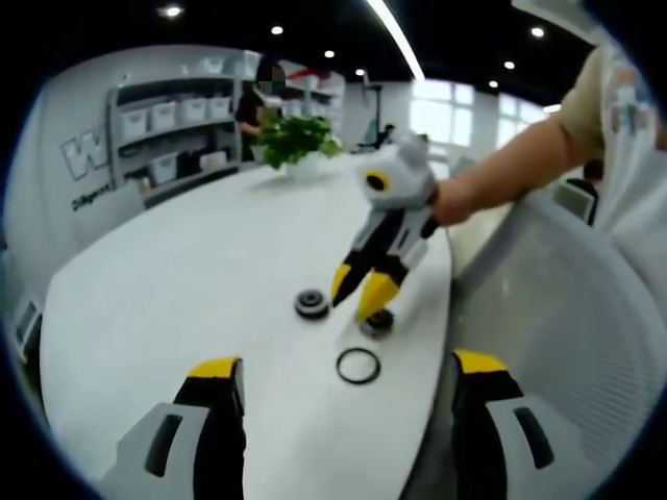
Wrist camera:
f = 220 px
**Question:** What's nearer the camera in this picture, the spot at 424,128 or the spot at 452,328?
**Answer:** Looks like the spot at 452,328.

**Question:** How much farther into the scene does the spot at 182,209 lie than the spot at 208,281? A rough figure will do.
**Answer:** I'd say 35 centimetres.

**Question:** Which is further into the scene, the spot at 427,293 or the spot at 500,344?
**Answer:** the spot at 427,293

